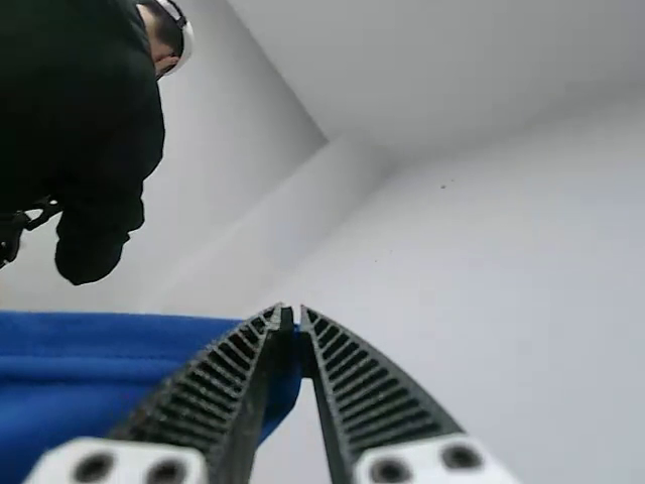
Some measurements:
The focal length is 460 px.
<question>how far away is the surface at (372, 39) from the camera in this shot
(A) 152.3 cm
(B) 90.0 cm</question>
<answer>(B) 90.0 cm</answer>
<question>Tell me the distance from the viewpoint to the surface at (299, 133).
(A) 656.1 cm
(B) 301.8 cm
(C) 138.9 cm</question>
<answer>(C) 138.9 cm</answer>
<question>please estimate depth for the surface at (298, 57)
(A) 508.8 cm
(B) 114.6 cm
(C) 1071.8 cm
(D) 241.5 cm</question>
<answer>(B) 114.6 cm</answer>
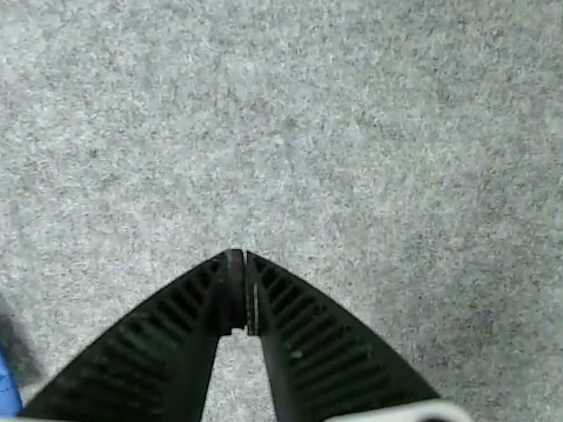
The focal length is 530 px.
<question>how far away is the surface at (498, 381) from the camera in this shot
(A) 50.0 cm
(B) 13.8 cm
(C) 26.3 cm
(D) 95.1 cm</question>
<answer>(C) 26.3 cm</answer>
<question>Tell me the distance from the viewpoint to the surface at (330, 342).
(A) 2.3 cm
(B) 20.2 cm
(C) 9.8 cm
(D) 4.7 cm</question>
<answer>(C) 9.8 cm</answer>
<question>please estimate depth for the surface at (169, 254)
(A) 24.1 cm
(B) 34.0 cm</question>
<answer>(A) 24.1 cm</answer>
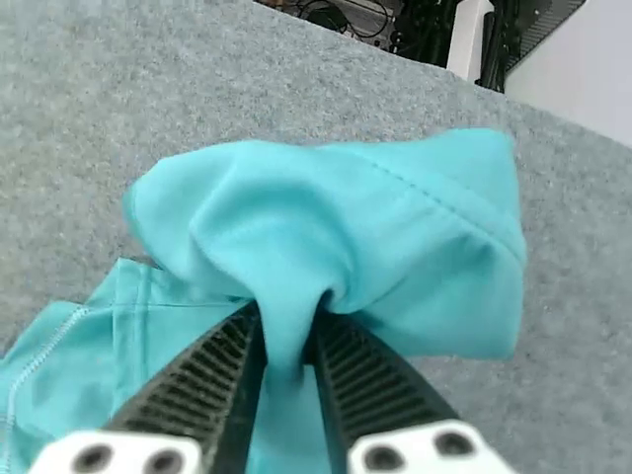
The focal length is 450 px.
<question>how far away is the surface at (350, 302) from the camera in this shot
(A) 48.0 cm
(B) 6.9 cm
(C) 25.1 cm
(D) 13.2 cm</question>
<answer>(D) 13.2 cm</answer>
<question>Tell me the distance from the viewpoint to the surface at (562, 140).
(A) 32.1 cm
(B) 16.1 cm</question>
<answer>(A) 32.1 cm</answer>
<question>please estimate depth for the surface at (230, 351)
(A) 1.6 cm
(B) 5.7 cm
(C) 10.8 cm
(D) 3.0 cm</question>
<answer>(C) 10.8 cm</answer>
